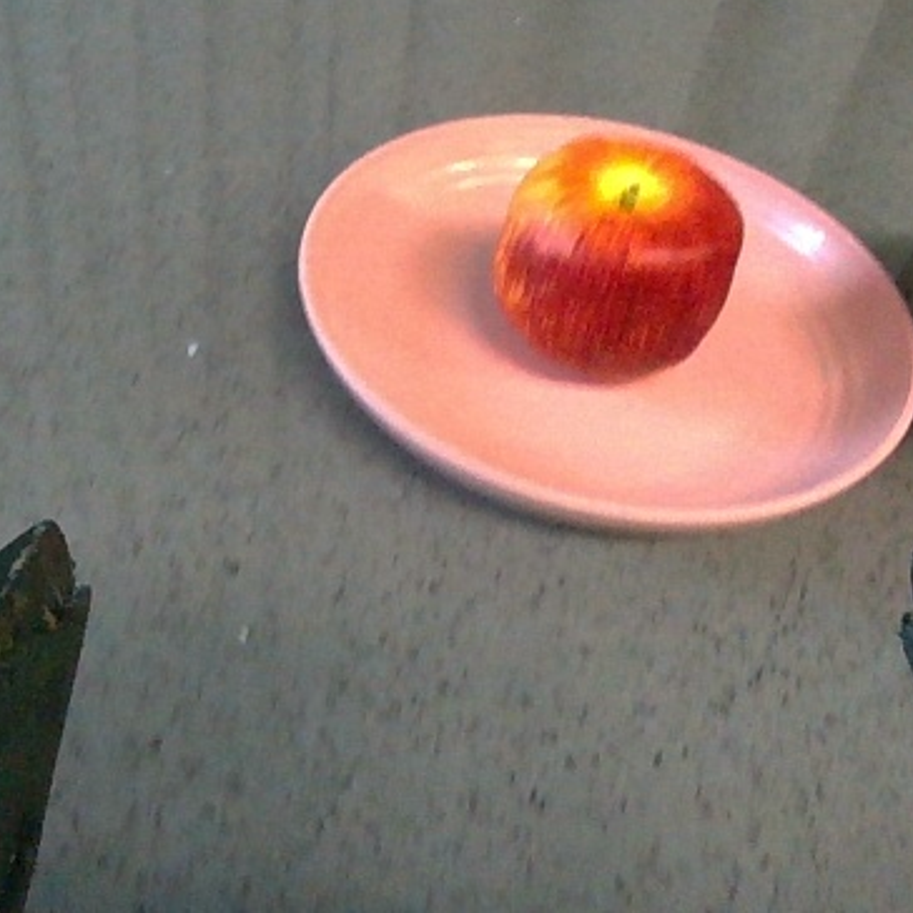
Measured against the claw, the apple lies right.
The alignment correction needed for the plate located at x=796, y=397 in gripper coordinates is 12.1 cm to the right and 10.8 cm down.
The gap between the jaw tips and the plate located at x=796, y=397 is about 24.5 cm.
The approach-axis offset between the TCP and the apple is 17.0 cm.
